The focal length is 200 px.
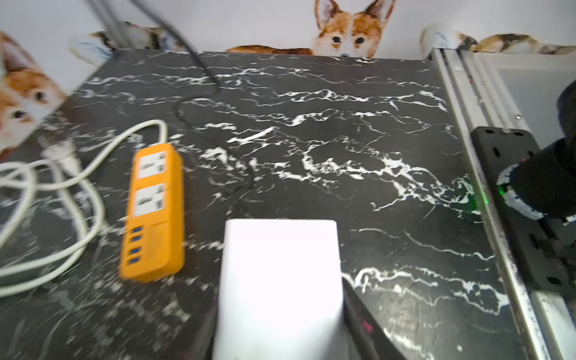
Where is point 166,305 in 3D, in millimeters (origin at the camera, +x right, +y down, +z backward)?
(-120, 127, -211)

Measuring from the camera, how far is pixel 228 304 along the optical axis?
72 millimetres

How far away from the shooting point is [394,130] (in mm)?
309

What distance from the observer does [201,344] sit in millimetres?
64

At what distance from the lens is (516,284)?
200 mm

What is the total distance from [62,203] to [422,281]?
46.0 cm

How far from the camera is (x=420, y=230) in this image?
0.233m

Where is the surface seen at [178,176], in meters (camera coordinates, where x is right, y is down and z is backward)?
(-0.142, 0.002, -0.277)

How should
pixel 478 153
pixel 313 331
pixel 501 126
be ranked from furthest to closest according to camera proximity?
pixel 501 126
pixel 478 153
pixel 313 331

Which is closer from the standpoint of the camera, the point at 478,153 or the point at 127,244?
the point at 127,244

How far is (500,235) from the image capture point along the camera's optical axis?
22.3 cm

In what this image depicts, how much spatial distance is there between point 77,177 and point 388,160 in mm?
441

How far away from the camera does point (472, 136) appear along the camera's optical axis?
0.961 feet

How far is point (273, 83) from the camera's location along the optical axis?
384 mm

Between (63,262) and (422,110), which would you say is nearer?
(63,262)

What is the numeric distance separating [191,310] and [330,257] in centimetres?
19.8

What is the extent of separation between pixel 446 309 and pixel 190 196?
0.310 m
